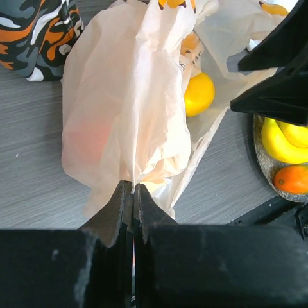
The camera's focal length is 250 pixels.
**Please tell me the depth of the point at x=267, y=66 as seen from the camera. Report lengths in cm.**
32.3 cm

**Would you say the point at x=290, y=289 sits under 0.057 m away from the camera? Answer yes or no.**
yes

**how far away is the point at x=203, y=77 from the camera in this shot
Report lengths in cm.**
36.6 cm

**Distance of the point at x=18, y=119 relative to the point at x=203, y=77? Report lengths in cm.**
25.6 cm

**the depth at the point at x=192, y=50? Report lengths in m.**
0.339 m

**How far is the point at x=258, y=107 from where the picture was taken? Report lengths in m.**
0.281 m

